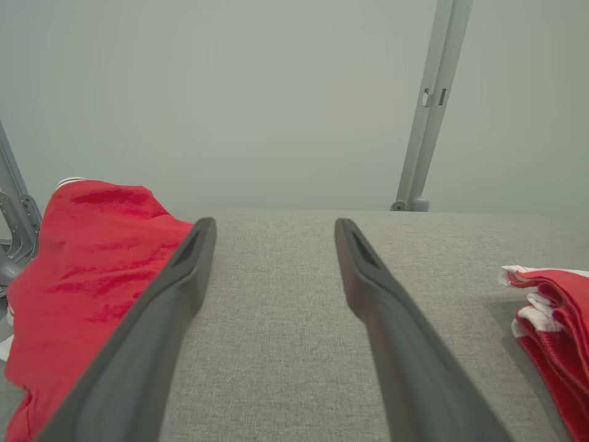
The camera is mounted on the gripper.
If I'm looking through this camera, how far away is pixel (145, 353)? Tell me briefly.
Measured from the camera, pixel (145, 353) is 2.4 in away.

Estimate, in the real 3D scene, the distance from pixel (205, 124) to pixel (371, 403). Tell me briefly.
The straight-line distance between pixel (205, 124) and pixel (371, 403) is 24.1 in.

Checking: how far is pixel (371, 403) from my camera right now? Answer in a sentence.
In this image, the depth of pixel (371, 403) is roughly 8.2 in.

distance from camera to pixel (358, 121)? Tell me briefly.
The range from the camera to pixel (358, 121) is 26.1 in.

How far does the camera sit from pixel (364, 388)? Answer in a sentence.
The distance from the camera to pixel (364, 388) comes out to 8.6 in.

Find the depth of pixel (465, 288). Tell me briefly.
The depth of pixel (465, 288) is 12.0 in.

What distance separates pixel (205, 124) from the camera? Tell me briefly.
The depth of pixel (205, 124) is 25.7 in.

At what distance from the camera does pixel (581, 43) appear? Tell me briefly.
The photo places pixel (581, 43) at a depth of 23.9 in.

